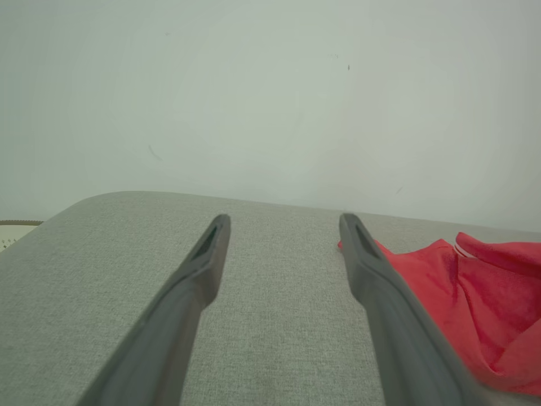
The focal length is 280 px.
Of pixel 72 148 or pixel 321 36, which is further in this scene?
pixel 72 148

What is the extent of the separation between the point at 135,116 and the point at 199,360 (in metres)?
0.515

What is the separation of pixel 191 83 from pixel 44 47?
29.2 centimetres

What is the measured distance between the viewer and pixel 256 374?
0.200 metres

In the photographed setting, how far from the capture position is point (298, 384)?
0.197 m

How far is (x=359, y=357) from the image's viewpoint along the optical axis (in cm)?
21.7

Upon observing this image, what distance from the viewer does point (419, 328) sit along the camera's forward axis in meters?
0.060

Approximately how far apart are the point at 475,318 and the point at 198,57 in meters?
0.575

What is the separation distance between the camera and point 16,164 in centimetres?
60.7

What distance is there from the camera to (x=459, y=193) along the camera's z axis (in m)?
0.617

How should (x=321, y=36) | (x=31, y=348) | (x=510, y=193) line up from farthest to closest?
1. (x=510, y=193)
2. (x=321, y=36)
3. (x=31, y=348)

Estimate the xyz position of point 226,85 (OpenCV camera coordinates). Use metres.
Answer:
(-0.087, -0.231, 0.538)

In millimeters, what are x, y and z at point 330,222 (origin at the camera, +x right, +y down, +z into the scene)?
(90, 29, 415)

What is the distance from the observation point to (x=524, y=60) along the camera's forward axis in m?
0.504

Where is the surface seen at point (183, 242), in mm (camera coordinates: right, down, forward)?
(-103, 47, 330)

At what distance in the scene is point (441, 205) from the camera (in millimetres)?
631

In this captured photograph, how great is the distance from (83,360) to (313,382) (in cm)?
16.7

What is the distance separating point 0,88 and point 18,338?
599mm

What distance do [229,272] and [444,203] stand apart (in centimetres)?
56.8

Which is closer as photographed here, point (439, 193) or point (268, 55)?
point (268, 55)

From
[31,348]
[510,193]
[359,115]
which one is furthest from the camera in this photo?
[510,193]

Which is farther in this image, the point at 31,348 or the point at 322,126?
the point at 322,126

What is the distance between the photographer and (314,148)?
0.581 metres
